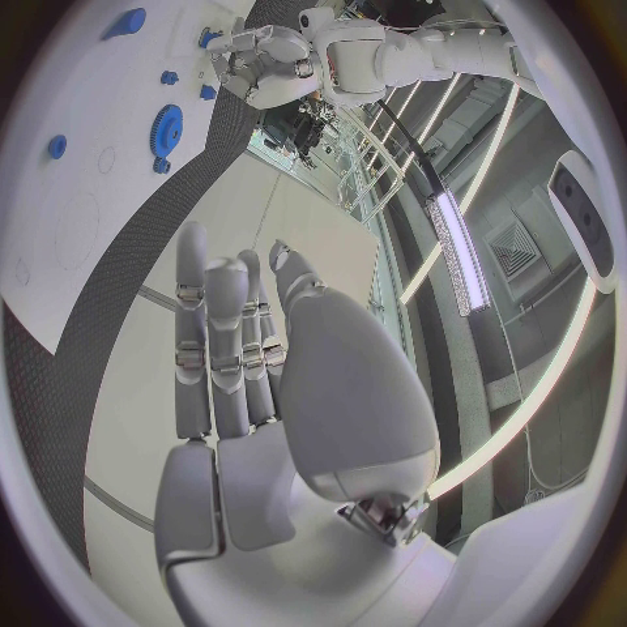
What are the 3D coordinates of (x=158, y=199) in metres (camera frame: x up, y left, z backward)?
(0.155, 0.251, -0.212)

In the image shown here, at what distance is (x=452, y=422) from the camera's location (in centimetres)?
138.8

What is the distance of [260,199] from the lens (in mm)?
1157

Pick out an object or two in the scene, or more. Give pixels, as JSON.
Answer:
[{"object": "gear", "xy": [166, 127]}]

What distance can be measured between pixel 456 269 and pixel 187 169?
76.4 cm

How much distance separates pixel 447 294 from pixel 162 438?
2.782 meters

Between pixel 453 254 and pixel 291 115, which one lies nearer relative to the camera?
pixel 453 254

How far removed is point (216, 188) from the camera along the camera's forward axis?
105.8cm

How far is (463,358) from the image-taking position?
1429 millimetres

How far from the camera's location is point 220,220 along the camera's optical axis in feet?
3.518

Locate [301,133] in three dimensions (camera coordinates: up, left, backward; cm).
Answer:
(149.9, 6.2, -147.6)

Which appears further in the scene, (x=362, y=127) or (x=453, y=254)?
(x=362, y=127)

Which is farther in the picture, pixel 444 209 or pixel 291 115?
pixel 291 115

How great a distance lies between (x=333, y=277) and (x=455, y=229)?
34.33 inches

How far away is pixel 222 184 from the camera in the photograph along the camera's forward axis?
42.21 inches

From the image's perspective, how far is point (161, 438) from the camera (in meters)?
0.691

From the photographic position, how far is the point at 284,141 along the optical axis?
4.792ft

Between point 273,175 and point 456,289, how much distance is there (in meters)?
1.298
